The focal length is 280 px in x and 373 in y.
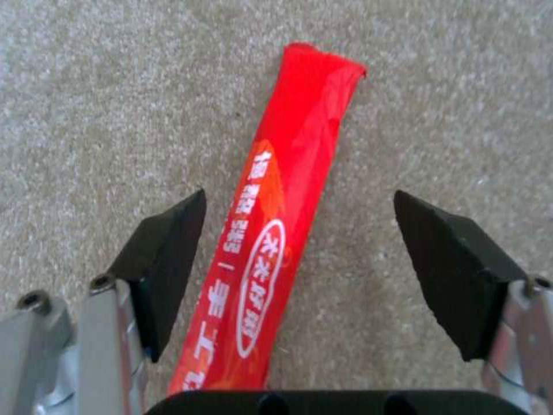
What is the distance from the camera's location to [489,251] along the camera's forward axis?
8.7cm

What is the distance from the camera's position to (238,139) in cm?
19.2

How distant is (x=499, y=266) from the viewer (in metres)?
0.08

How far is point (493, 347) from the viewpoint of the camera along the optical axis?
3.23 inches
